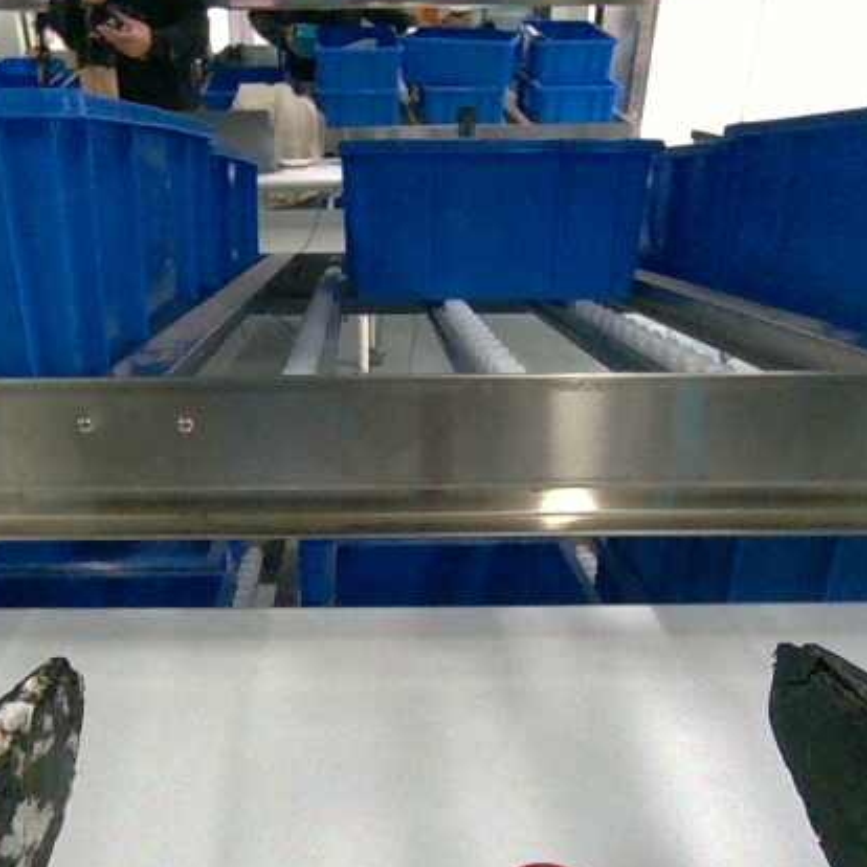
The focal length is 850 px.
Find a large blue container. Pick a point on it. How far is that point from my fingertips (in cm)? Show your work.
Where the fingertips would meet: pixel (435, 681), depth ≈ 10.0 cm
Large blue container: pixel (516, 216), depth ≈ 90.2 cm
Forward = object depth − fingertip depth = 90.2 − 10.0 = 80.2 cm
Right of the fingertips ≈ 15.6 cm
Down from the fingertips ≈ -31.4 cm
Total distance = √(forward² + right² + down²) = √(80.2² + 15.6² + (-31.4)²) = 87.5 cm
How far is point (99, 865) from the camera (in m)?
0.386
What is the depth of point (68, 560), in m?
1.105
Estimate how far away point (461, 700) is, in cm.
48.5
